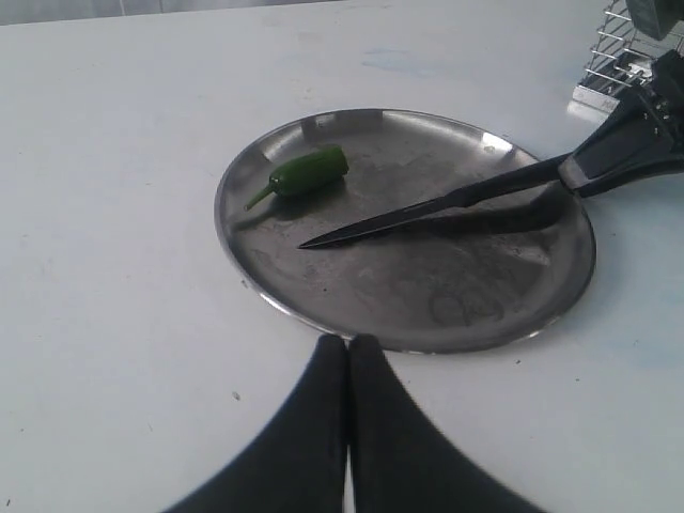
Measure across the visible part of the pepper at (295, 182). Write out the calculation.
True size ~ 2.6 cm
Edge pixels: (288, 161), (300, 196)
Apparent size = sqrt((300 - 288)**2 + (196 - 161)**2) = 37 px
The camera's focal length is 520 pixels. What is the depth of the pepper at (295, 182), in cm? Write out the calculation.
Depth = focal length * true size / apparent size = 520 * 2.6 / 37 = 36.5 cm
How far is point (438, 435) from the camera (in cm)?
7.8
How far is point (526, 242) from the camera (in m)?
0.357
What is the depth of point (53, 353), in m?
0.266
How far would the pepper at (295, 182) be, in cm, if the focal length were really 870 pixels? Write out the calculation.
Depth = focal length * true size / apparent size = 870 * 2.6 / 37 = 61.1 cm
